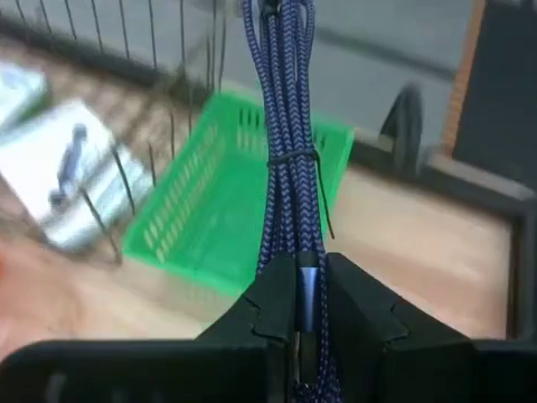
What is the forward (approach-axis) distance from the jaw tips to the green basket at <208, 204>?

18.2 centimetres.

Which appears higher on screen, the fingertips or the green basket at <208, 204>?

The green basket at <208, 204>.

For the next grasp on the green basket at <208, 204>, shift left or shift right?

Left.

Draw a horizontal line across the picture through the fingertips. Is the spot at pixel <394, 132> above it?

Yes.

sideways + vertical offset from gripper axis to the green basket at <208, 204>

Left: 6.4 centimetres; down: 4.9 centimetres.

